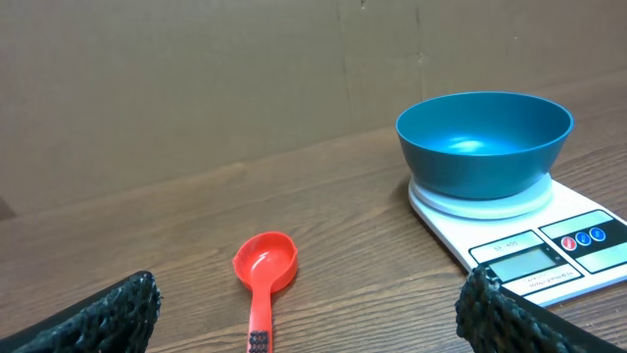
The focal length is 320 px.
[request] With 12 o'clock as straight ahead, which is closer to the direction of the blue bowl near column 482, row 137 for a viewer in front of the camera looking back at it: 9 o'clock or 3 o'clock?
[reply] 9 o'clock
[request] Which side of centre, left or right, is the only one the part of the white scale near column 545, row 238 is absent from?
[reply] left
